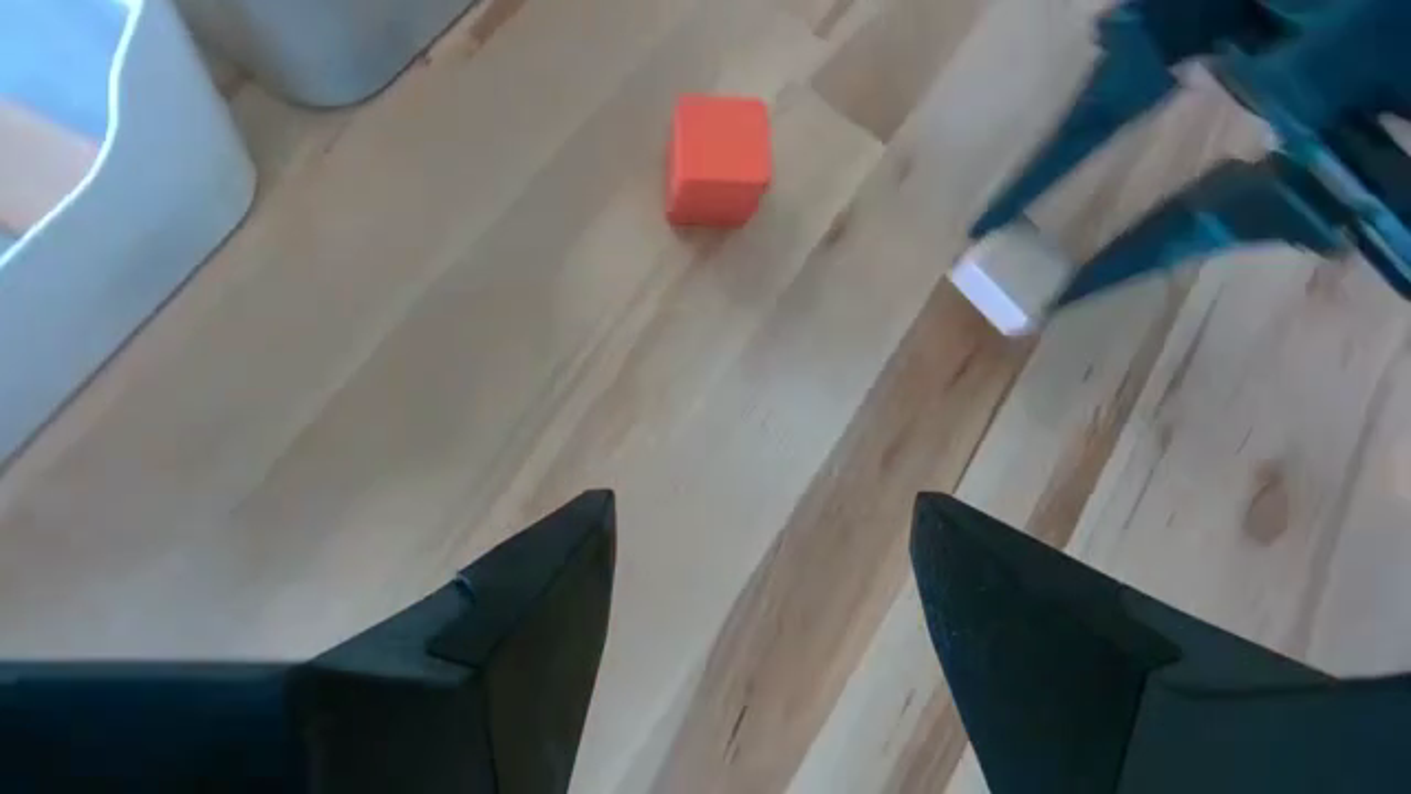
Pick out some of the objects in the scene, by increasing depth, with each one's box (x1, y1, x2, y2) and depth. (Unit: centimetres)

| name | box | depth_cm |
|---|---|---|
| white plastic bin | [0, 0, 256, 459] | 16.2 |
| red cube | [668, 95, 772, 227] | 22.2 |

